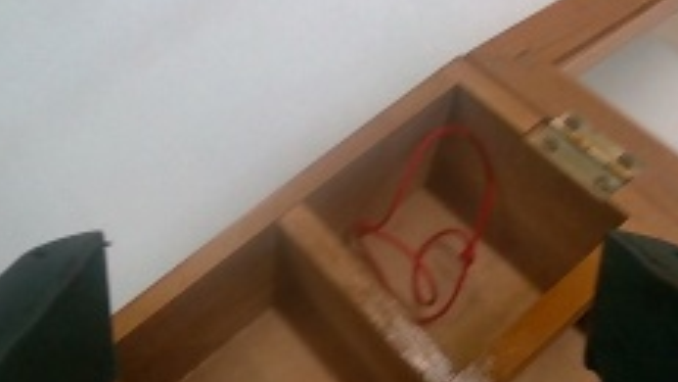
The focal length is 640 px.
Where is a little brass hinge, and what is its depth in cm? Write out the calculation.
Location: (576, 148)
Edges: (543, 121), (624, 184)
Apparent size = √((624 − 543)² + (184 − 121)²) = 103 px
Real size ≈ 2.5 cm
Distance from the camera = focal length × real size ÷ apparent size = 640 × 2.5 ÷ 103 = 15.5 cm
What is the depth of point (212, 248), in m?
0.16
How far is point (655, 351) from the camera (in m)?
0.08
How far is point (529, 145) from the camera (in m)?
0.16
